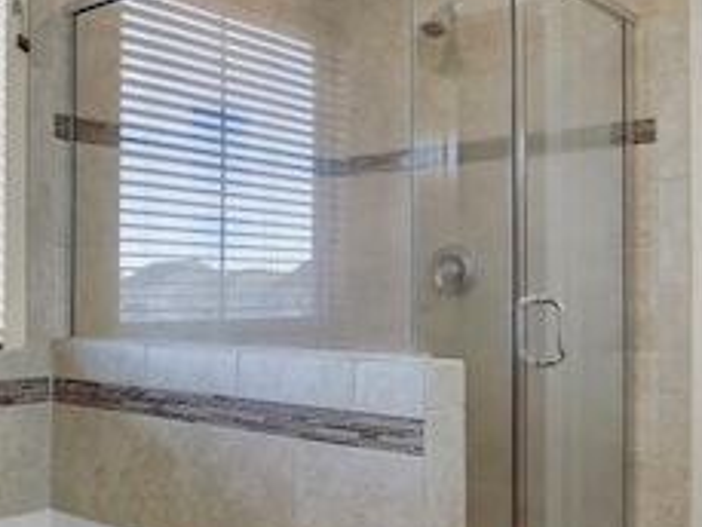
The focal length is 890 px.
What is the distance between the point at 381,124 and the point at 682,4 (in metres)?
1.16

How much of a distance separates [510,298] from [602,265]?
1.86ft

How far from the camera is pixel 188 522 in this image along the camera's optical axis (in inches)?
83.0

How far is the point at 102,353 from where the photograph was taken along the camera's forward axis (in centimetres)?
233

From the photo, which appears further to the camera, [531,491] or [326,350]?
[531,491]

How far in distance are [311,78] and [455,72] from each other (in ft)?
1.19

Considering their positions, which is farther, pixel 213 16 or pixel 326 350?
pixel 213 16

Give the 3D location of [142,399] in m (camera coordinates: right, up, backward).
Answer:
(-0.54, -0.35, -2.24)

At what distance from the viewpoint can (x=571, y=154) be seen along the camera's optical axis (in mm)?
2670

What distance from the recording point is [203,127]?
242 cm

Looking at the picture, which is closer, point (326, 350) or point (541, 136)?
point (326, 350)

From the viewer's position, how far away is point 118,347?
2.30 meters

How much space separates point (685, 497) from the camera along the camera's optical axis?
112 inches

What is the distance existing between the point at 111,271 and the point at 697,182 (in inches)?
66.4

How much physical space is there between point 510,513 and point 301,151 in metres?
1.04

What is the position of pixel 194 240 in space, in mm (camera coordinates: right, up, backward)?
(-428, 61, -2363)

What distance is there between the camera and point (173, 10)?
2.45m

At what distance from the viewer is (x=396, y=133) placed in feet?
7.10

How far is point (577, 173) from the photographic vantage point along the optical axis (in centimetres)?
269

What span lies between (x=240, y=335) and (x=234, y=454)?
1.00 ft

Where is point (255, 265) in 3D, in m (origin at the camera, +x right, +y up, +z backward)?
(-0.25, -0.01, -2.28)
